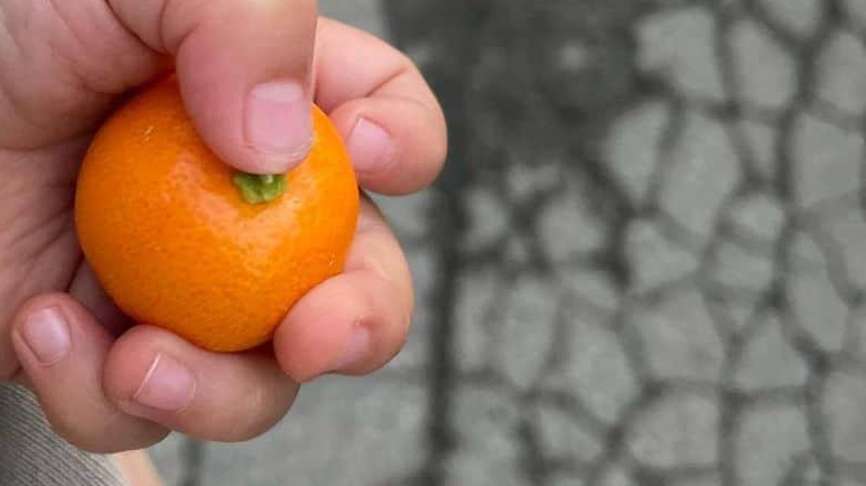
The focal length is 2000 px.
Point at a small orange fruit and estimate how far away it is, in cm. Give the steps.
Pixel: (210, 223)
Edge pixels: (76, 185), (342, 262)
Apparent size = √((342 - 76)² + (262 - 185)²) = 277 px
Physical size ≈ 3.0 cm
Depth = focal length · physical size / apparent size = 2000 · 3.0 / 277 = 21.7 cm
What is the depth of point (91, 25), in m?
0.222
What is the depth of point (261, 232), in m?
0.214
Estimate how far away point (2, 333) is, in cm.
23.6
